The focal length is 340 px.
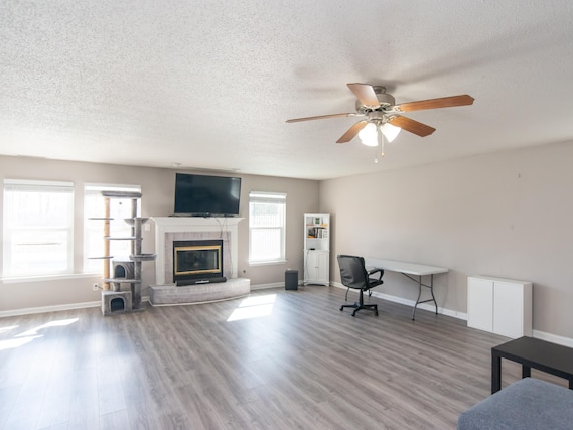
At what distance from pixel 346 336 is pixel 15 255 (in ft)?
16.6

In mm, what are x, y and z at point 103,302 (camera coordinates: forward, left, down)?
(5092, 2803, 1338)

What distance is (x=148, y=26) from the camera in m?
1.65

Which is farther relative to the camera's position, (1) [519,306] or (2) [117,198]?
(2) [117,198]

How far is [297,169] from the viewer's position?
20.4 ft

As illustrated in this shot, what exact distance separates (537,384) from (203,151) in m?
4.17

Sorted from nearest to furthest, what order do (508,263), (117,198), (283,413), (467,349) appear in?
1. (283,413)
2. (467,349)
3. (508,263)
4. (117,198)

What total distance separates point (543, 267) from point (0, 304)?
749 cm

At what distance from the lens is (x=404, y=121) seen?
2.48 m

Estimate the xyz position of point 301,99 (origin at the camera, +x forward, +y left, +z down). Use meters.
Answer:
(2.64, -0.12, -0.91)

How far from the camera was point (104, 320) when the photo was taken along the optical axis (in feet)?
15.8

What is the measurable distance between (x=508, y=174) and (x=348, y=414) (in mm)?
3807

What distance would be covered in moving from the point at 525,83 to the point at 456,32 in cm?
100

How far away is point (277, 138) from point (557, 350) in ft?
10.4

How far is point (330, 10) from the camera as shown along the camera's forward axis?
1546 mm

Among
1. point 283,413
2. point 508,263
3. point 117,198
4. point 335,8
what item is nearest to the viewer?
point 335,8

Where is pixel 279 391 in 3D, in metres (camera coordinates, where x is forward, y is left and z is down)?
(2.91, 0.06, 1.52)

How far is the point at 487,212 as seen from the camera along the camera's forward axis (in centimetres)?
481

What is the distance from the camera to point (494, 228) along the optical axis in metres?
4.73

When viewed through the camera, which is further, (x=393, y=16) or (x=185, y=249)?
(x=185, y=249)

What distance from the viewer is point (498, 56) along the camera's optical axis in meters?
1.99

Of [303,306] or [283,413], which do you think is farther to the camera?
[303,306]

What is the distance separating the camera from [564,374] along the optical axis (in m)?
2.35
